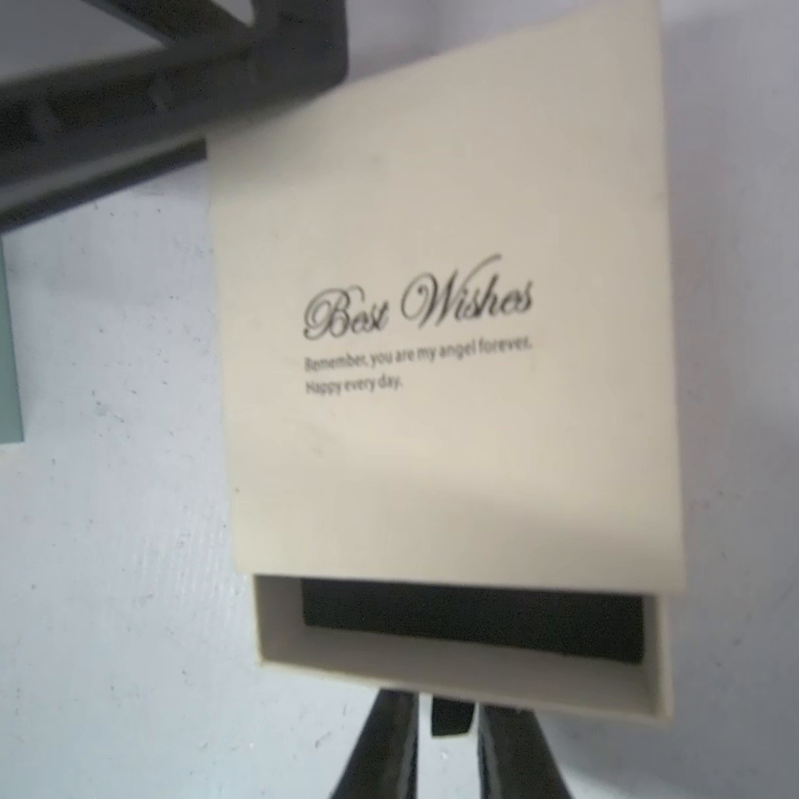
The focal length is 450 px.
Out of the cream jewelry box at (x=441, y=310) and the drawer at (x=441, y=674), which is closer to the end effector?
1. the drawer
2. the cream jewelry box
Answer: 1
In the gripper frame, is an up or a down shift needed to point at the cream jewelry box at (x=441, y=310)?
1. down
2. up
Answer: 2
